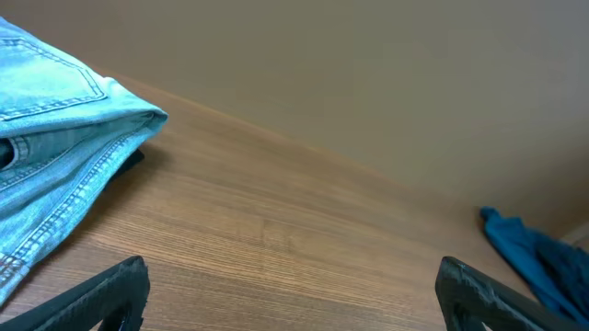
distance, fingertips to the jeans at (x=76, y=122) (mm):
266
